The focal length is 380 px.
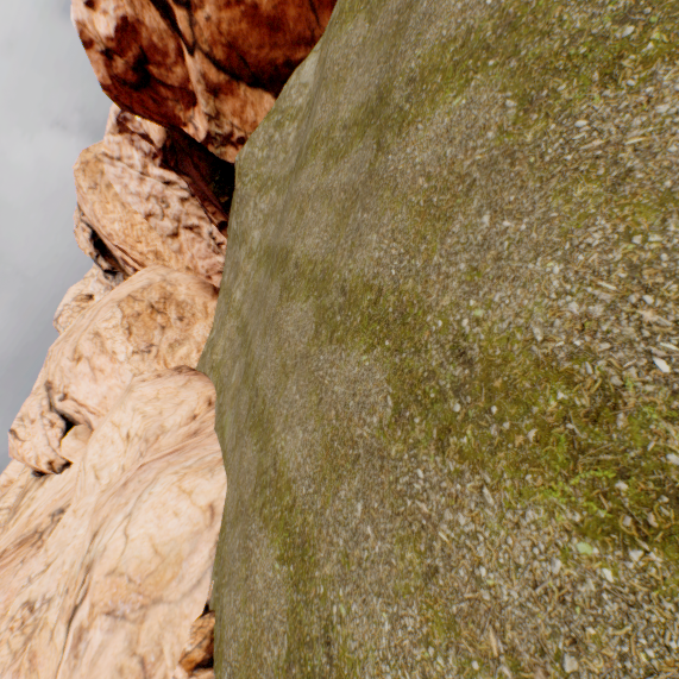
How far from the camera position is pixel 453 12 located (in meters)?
4.82

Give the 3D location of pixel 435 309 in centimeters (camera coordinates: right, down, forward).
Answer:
(97, -30, 379)

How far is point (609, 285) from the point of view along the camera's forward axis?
2348 mm

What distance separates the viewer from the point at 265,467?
22.2 ft

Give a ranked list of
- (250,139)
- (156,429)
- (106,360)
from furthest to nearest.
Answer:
(106,360), (250,139), (156,429)

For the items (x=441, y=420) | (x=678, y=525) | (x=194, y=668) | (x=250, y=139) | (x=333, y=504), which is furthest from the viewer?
(x=250, y=139)

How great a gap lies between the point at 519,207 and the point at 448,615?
127 inches

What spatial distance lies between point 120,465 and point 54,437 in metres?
19.4

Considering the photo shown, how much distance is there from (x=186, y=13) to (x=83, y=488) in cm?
2227

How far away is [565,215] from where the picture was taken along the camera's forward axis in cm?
275

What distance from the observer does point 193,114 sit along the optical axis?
23.5 metres

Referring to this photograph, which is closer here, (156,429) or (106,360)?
(156,429)

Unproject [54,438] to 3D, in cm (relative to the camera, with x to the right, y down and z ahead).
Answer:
(-2234, 777, 3060)

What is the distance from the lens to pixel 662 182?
227cm

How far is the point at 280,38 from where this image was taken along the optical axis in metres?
17.4

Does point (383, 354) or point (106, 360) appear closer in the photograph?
point (383, 354)

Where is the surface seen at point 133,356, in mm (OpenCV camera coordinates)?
(-13685, 1129, 25922)

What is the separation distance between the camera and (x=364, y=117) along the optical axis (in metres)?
7.21

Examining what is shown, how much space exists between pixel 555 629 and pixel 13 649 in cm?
1645

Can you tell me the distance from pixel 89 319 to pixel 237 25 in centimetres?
2382

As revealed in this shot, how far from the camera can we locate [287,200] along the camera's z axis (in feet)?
40.1

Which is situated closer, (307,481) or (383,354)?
(383,354)

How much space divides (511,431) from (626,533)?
2.75ft
